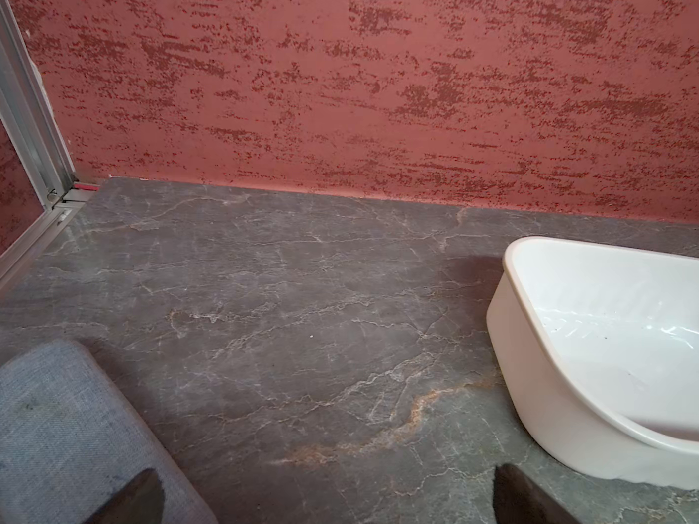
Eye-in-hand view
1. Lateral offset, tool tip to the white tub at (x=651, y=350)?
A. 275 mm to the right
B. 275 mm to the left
A
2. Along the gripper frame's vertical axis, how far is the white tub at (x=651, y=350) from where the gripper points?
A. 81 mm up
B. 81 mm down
B
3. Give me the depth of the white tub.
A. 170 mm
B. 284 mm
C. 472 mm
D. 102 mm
B
